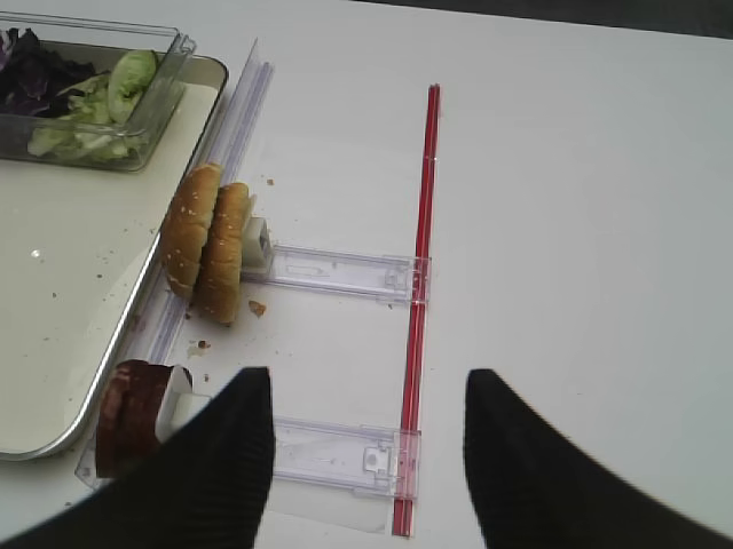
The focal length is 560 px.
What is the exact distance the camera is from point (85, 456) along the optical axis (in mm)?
322

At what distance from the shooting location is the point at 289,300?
1.276 ft

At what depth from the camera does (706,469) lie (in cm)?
33.3

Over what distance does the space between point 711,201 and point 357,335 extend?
318mm

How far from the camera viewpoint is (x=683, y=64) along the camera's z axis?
577mm

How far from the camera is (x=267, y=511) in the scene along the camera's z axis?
307mm

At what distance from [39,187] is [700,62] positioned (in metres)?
0.630

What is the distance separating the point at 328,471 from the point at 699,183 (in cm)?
38.6

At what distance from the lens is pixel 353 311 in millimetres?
386

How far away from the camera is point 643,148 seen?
49.9cm

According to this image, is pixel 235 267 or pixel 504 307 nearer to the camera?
pixel 235 267

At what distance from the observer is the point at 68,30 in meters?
0.497

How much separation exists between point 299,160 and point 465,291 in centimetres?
18.0

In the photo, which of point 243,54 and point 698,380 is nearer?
point 698,380

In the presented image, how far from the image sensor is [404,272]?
40.7 cm

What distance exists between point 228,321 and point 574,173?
310 millimetres

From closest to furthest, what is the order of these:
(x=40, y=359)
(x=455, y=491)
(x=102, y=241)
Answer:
(x=455, y=491) → (x=40, y=359) → (x=102, y=241)

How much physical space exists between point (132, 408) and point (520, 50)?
49.6 cm

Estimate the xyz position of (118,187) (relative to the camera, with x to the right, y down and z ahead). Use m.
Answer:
(-0.197, -0.055, 0.442)

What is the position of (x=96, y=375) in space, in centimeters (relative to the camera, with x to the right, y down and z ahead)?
(-16.3, 7.1, 33.7)

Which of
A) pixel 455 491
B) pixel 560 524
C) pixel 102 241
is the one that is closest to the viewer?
pixel 560 524

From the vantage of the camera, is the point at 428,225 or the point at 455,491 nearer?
the point at 455,491

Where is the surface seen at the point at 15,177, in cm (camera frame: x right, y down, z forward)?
(-27.8, -6.2, 44.2)
